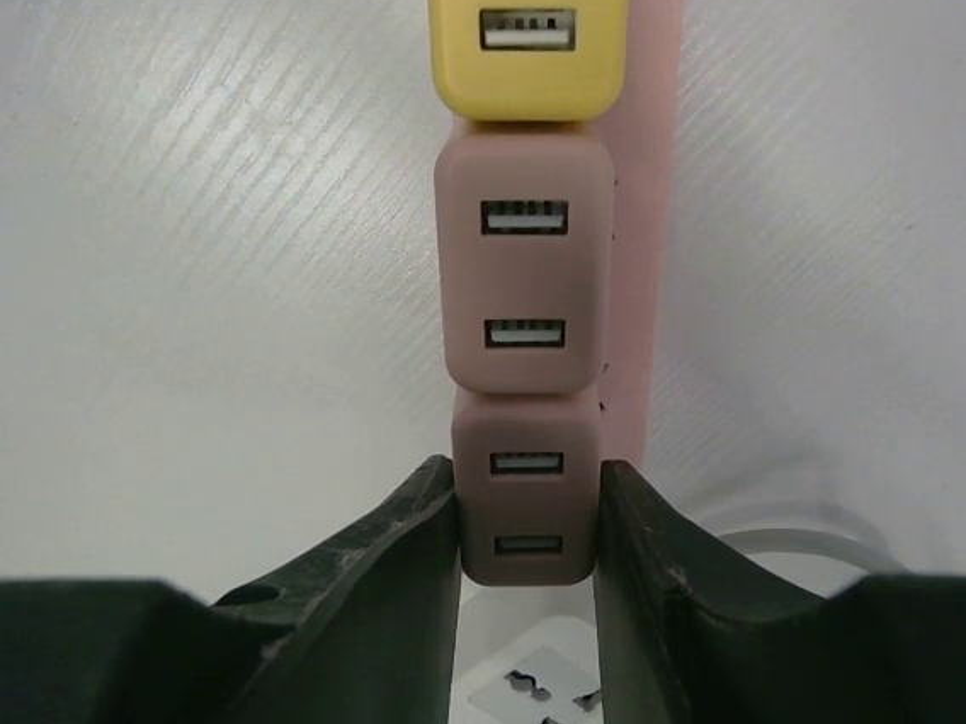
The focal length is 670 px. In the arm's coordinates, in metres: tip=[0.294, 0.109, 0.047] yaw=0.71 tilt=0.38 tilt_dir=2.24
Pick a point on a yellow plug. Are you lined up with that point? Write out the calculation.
Yellow plug: at (528, 46)
Where the gripper would land: (528, 382)
Gap right in the image ≈ 0.000 m
Gap up in the image ≈ 0.084 m
Image right, in the arm's axes = (cos(yaw), sin(yaw)) = (cos(0.71), sin(0.71)) = (0.758, 0.652)
Image up, in the arm's axes = (-sin(yaw), cos(yaw)) = (-0.652, 0.758)
Move = gap right * image right + gap up * image up = 0.000 * (0.758, 0.652) + 0.084 * (-0.652, 0.758) = (-0.055, 0.064) m
Goal = tip + move = (0.294, 0.109) + (-0.055, 0.064) = (0.239, 0.173) m
Length of the move = sqrt((-0.055)^2 + 0.064^2) = 0.084 m
Lined up (within 0.02 m)? 0.084 >= 0.02, so no
